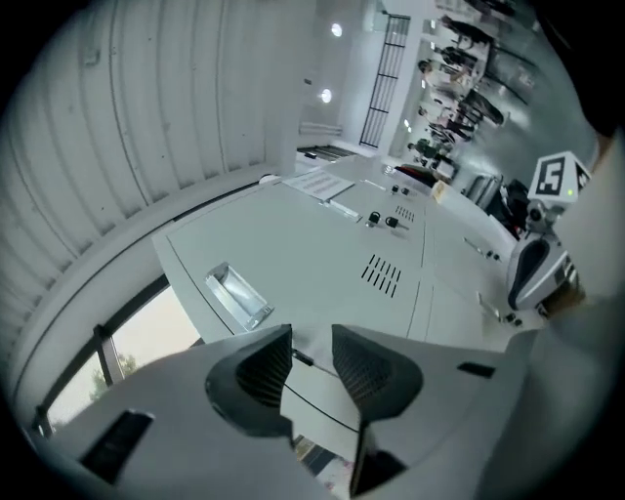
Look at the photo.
<question>Can you tell me which is farther away, point <411, 295> or point <217, 187>?
1: point <411, 295>
2: point <217, 187></question>
<answer>2</answer>
<question>Does the vent slits @ <382, 273> or point <408, 200> sit farther from the camera?
1: point <408, 200>
2: the vent slits @ <382, 273></question>
<answer>1</answer>
<question>What distance is point <209, 173> from the camera at?
1: 168 cm
2: 109 cm
3: 260 cm
4: 70 cm</question>
<answer>2</answer>
<question>distance from camera to point <212, 181>?
1: 109 cm
2: 208 cm</question>
<answer>1</answer>
